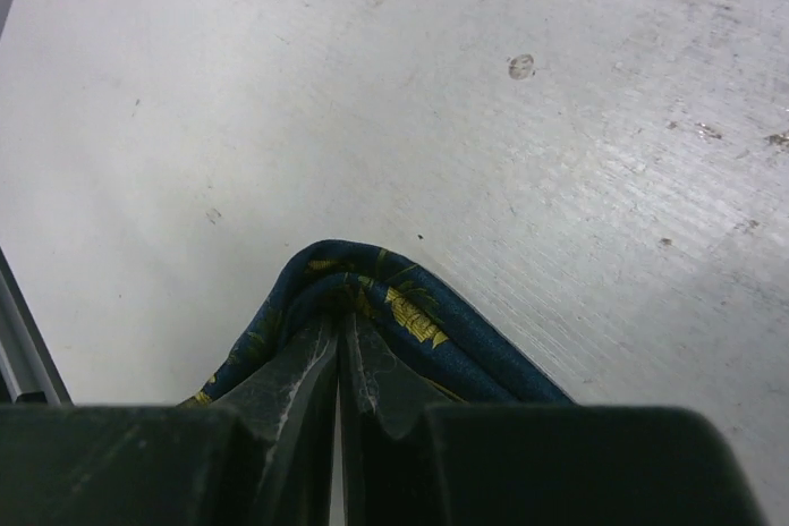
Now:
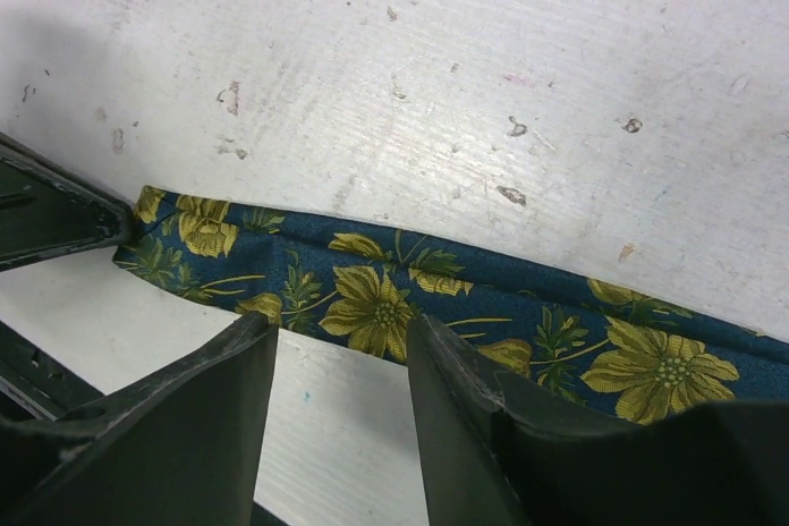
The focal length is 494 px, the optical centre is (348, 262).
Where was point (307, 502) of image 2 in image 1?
out of view
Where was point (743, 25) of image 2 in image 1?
out of view
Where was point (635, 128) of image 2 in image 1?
out of view
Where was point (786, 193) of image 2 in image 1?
out of view
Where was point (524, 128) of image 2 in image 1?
out of view
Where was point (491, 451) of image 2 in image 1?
on the gripper
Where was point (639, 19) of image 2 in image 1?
out of view
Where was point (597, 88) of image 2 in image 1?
out of view
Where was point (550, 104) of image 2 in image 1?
out of view
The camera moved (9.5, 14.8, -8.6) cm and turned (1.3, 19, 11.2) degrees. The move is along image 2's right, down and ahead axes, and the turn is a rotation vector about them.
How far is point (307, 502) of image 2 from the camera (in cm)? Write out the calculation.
Same point in image 1: out of view, so can't triangulate
Depth: about 19.8 cm
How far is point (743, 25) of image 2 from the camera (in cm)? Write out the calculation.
Same point in image 1: out of view, so can't triangulate
Depth: about 15.6 cm
